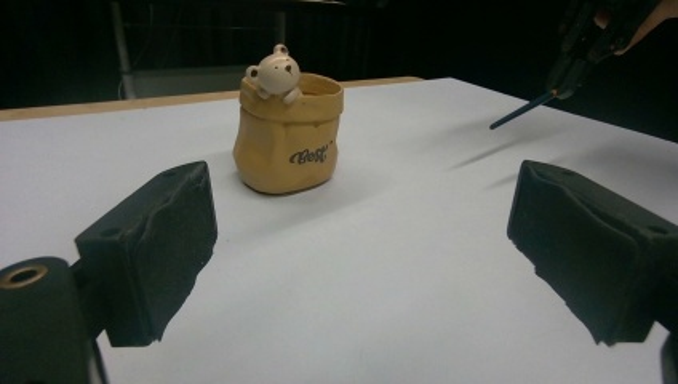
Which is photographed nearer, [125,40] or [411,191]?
[411,191]

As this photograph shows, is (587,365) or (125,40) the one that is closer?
(587,365)

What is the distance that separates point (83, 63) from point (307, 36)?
126.4 centimetres

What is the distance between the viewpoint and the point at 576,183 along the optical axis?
0.265 ft

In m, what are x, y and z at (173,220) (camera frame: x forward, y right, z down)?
(0.075, -0.036, 0.006)

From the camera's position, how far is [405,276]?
20.8cm

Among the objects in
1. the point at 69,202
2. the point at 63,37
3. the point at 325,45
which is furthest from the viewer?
the point at 325,45

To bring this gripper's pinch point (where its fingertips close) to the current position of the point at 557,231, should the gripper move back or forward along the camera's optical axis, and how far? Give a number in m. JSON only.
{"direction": "back", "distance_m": 0.028}

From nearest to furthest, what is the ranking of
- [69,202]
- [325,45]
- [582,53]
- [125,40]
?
1. [69,202]
2. [582,53]
3. [125,40]
4. [325,45]

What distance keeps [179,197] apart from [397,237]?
181 millimetres

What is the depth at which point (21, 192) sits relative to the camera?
23.5cm

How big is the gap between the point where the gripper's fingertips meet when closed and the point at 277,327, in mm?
97

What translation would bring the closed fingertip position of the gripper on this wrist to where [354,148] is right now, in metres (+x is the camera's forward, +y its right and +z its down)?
(0.260, 0.011, -0.042)

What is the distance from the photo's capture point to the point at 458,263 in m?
0.223

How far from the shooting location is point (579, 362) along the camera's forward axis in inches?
6.62

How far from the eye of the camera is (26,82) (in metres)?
1.584

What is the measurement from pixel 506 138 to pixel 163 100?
0.467 meters

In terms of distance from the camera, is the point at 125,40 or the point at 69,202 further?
the point at 125,40

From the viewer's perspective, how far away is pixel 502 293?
204mm

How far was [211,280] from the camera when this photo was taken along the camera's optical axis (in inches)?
7.36

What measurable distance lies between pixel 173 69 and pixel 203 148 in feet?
5.246

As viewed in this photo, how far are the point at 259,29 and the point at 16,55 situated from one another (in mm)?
1120

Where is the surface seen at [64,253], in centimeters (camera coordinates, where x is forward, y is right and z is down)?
(19.0, -15.2, 3.4)

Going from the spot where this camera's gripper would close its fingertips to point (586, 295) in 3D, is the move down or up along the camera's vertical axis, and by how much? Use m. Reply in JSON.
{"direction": "down", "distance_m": 0.026}

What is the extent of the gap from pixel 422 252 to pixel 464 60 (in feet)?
2.875

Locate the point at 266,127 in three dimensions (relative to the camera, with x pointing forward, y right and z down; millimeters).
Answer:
(241, -51, -45)

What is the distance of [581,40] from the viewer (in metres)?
0.362
